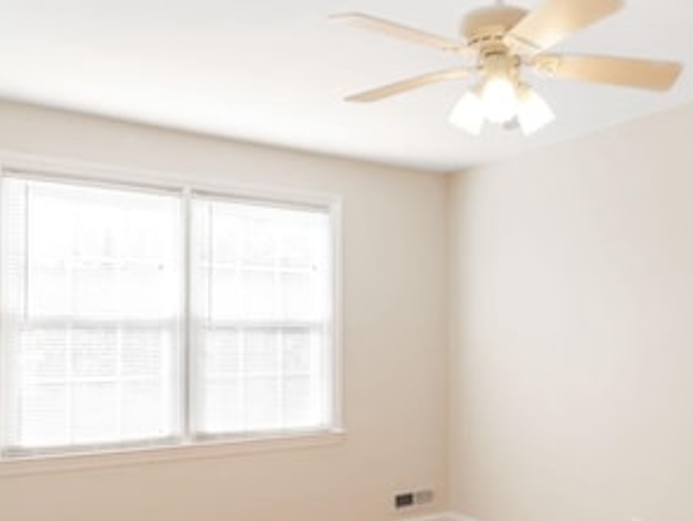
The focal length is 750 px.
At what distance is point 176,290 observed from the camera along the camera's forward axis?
4418 mm

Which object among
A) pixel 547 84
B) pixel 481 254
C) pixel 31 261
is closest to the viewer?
pixel 547 84

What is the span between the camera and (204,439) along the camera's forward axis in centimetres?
441

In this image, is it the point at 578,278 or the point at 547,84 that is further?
the point at 578,278

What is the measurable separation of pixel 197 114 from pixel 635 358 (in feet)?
8.68

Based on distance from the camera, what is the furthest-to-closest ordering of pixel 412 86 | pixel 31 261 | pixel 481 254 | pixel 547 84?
pixel 481 254 → pixel 31 261 → pixel 547 84 → pixel 412 86

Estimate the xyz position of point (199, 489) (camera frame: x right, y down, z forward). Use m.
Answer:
(-0.82, 1.31, 4.36)

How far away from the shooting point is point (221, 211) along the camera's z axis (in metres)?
4.62

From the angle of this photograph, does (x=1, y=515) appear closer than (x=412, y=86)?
No

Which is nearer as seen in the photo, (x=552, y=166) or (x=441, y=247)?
(x=552, y=166)

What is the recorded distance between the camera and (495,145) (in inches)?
179

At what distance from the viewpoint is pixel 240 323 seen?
4.61 metres

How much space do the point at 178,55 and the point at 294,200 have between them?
1.63 m

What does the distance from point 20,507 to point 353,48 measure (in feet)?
9.11

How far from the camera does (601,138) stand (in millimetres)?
4097

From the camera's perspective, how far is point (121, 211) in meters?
4.35

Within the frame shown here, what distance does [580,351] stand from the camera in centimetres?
414

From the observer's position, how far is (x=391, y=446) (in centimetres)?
501

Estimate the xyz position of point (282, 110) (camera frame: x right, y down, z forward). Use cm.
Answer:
(-30, -75, 399)

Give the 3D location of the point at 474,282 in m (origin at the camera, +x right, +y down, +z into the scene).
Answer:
(0.89, 0.16, 5.09)

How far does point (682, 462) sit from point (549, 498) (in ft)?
3.40

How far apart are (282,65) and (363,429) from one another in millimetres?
2533

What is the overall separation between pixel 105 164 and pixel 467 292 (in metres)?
2.38
